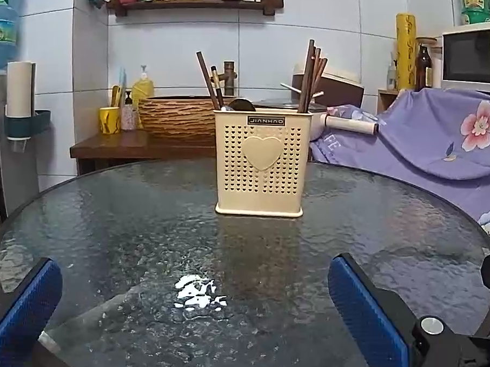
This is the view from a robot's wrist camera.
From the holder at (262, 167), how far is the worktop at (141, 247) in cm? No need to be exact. 21
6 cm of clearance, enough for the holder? no
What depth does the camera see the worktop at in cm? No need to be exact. 40
